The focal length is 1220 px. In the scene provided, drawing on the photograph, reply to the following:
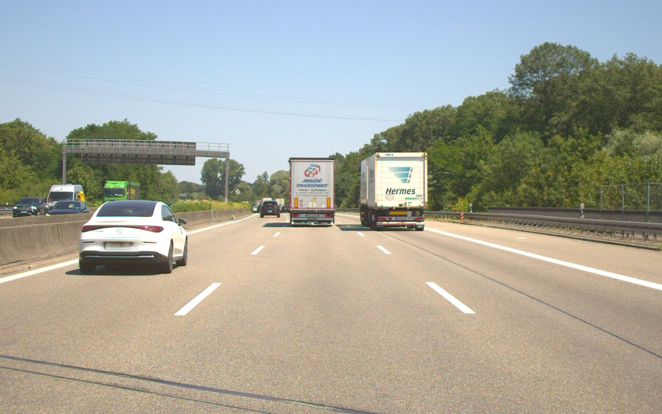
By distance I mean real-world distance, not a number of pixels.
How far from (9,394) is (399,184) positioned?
4892cm

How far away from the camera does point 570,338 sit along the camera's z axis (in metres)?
14.0

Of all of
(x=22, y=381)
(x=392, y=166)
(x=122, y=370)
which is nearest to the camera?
(x=22, y=381)

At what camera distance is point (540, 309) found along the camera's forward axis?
17744mm

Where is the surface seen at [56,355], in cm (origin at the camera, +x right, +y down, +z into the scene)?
(-282, 151, 1248)

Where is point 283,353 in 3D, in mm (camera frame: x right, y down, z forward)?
(-489, 1508, 12623)

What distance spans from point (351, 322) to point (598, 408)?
679 centimetres

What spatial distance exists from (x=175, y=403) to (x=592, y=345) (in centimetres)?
552

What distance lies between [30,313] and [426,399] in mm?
8845

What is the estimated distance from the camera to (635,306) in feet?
60.2

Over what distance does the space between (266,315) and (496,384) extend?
676 centimetres

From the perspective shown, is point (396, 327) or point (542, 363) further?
point (396, 327)

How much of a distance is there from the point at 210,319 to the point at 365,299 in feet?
13.1

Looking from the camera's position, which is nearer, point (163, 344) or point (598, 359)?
point (598, 359)

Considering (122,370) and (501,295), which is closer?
(122,370)

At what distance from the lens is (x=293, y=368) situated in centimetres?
1144

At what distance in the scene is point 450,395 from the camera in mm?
9898

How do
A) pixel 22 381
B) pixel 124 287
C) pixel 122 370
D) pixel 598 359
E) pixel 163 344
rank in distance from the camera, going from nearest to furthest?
pixel 22 381 < pixel 122 370 < pixel 598 359 < pixel 163 344 < pixel 124 287

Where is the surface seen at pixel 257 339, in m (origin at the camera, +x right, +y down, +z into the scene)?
(-0.84, 1.50, 13.91)

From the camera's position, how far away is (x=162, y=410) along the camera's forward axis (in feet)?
30.0

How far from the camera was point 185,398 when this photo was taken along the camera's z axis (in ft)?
31.8

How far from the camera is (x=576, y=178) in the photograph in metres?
75.2

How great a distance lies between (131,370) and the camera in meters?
11.3
